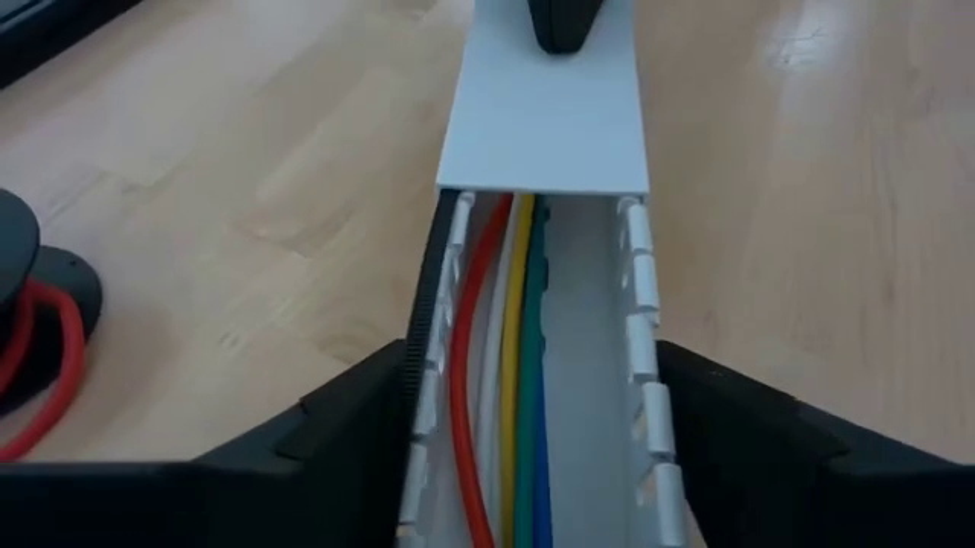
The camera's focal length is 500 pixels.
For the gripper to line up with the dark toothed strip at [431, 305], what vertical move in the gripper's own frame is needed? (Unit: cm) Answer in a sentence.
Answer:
Jog 1.6 cm up.
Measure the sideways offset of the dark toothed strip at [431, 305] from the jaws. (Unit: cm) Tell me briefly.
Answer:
Just about 2.2 cm to the left.
